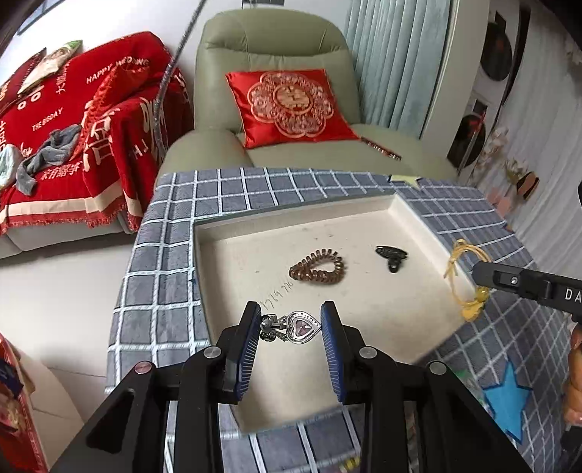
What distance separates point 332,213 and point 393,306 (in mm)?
145

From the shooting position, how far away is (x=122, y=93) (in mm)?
581

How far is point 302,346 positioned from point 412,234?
23.0 centimetres

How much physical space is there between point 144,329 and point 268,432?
146 mm

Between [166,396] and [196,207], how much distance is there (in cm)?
28.3

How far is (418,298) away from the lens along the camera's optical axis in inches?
9.20

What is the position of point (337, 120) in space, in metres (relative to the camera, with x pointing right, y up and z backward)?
(0.172, 0.432, -0.781)

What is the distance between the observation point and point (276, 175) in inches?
15.04

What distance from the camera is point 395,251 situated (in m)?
0.26

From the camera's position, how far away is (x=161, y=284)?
0.22 meters

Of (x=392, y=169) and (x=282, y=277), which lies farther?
(x=392, y=169)

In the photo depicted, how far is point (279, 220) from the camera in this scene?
0.927 feet

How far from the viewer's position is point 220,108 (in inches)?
31.59

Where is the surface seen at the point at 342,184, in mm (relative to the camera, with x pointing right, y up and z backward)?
(88, 89, -388)

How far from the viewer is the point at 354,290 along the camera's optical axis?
0.23 metres

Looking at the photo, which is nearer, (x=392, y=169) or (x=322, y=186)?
(x=322, y=186)

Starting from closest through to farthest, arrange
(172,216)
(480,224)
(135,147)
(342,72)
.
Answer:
(172,216) < (480,224) < (135,147) < (342,72)

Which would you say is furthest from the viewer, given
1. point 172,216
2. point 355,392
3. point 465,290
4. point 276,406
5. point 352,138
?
point 352,138

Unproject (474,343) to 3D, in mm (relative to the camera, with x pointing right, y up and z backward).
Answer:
(221, -124, -194)

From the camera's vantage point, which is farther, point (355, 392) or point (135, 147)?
point (135, 147)

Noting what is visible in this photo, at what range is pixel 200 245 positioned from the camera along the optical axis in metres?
0.25

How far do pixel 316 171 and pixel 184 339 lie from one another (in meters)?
0.34

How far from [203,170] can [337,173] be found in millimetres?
238
